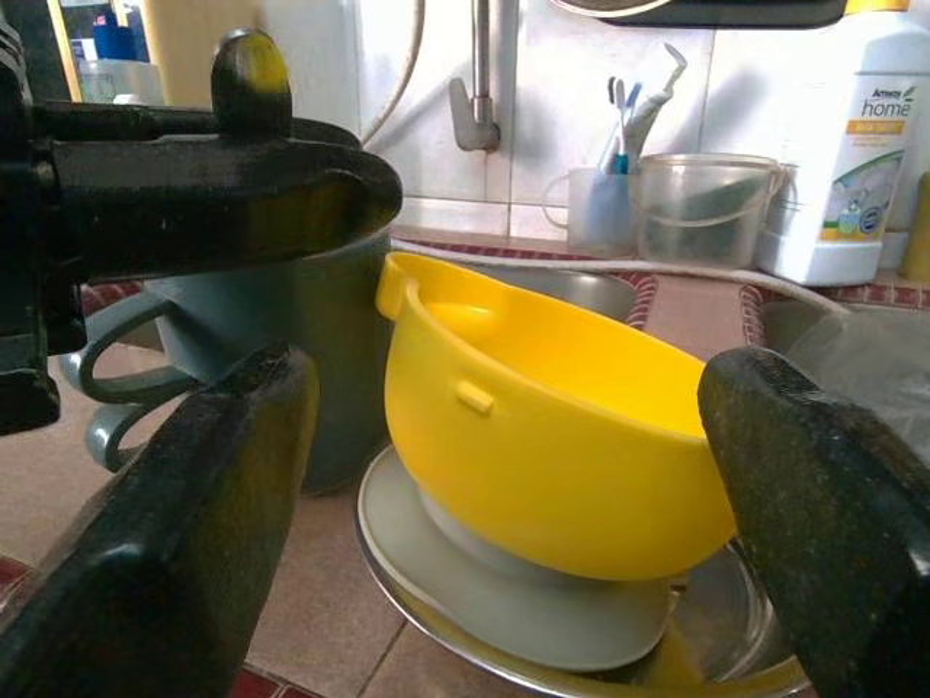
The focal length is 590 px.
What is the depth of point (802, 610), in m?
0.071
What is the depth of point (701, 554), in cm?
12.6
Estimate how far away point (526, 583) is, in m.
0.144
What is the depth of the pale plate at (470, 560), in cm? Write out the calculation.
Physical span ≈ 8.4 cm
Edge pixels: (357, 505), (651, 649)
Span in pixels = √((651 - 357)² + (649 - 505)²) = 327 px
Distance = focal length × physical span / span in pixels = 590 × 8.4 / 327 = 15.2 cm
